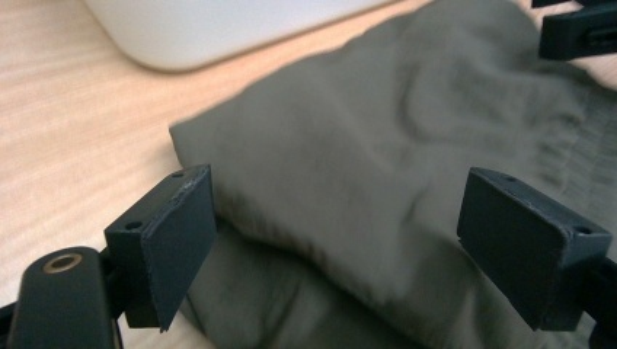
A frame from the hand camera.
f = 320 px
distant one of the spot at pixel 34,137, the spot at pixel 133,269: the spot at pixel 34,137
the spot at pixel 95,16 distance from viewpoint: 17.9 cm
direct distance the spot at pixel 421,48–the spot at pixel 95,16: 19.3 cm
the spot at pixel 360,287 depth value: 10.1 cm
